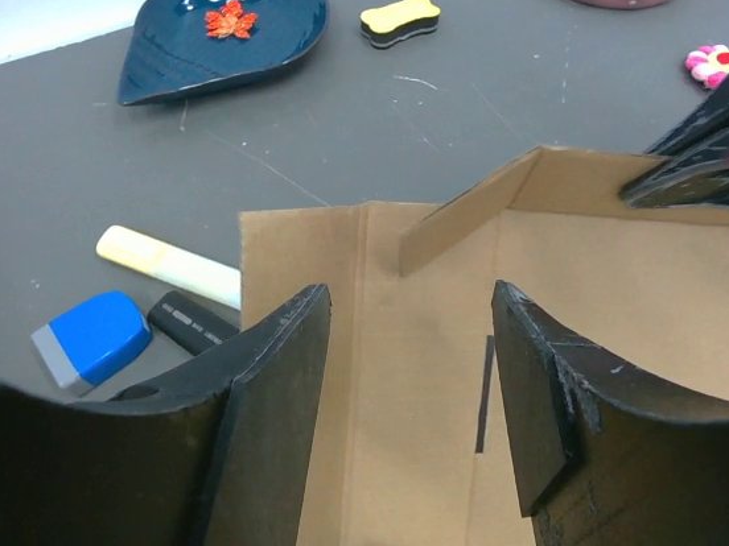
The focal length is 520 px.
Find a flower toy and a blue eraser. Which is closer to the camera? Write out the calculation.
Flower toy: at (711, 63), depth ≈ 46.1 cm
Blue eraser: at (89, 342), depth ≈ 28.9 cm
Compare the depths: 28.9 < 46.1
Closer to the camera: blue eraser
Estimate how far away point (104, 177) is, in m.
0.38
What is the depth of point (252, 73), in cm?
41.1
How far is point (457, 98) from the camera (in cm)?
44.4
